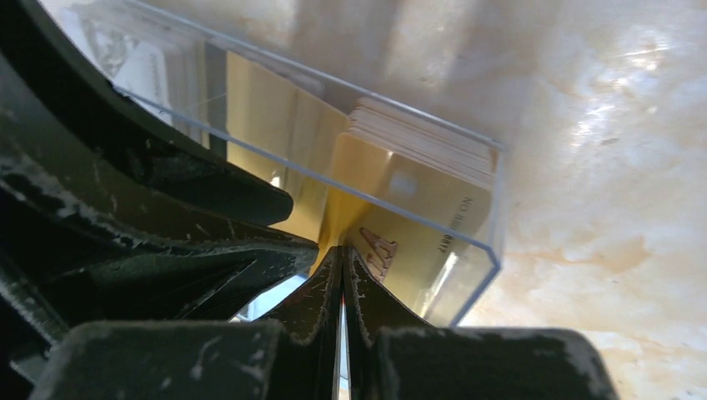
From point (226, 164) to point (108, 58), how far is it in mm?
74

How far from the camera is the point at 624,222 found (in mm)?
132

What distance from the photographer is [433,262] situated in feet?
0.443

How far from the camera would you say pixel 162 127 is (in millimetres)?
111

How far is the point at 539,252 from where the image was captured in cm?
15.3

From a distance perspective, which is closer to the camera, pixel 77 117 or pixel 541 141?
pixel 77 117

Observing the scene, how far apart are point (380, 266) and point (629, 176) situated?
0.094 metres

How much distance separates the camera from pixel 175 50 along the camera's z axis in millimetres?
141

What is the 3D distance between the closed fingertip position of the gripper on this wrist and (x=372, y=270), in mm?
14

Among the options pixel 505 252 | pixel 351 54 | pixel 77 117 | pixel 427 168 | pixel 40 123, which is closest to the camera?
pixel 40 123

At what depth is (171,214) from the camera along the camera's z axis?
85 millimetres

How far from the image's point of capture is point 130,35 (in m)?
0.138

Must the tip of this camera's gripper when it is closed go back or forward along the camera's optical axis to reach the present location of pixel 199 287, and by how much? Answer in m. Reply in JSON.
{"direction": "back", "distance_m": 0.038}

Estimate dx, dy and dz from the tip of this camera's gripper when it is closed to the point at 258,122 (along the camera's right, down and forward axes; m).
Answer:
(-0.036, -0.054, 0.003)

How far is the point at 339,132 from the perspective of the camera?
0.135 metres

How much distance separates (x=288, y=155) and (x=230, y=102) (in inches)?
1.44

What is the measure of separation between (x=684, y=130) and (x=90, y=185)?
0.513ft

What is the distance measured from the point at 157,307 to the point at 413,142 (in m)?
0.095

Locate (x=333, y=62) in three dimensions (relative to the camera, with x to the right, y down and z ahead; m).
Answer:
(-0.008, -0.055, 0.143)

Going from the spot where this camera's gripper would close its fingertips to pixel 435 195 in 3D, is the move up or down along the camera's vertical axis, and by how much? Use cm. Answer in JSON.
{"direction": "up", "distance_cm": 2.3}

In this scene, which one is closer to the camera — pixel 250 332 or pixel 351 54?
pixel 250 332

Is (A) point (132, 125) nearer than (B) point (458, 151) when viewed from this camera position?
Yes

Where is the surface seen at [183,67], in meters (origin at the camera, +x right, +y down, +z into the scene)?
(-0.070, -0.055, 0.147)

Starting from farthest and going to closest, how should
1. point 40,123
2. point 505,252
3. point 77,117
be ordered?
point 505,252, point 77,117, point 40,123

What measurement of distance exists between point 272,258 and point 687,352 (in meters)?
0.177

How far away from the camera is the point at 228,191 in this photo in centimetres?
13.2

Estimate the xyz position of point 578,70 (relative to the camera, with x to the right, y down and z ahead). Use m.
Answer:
(0.071, -0.042, 0.113)
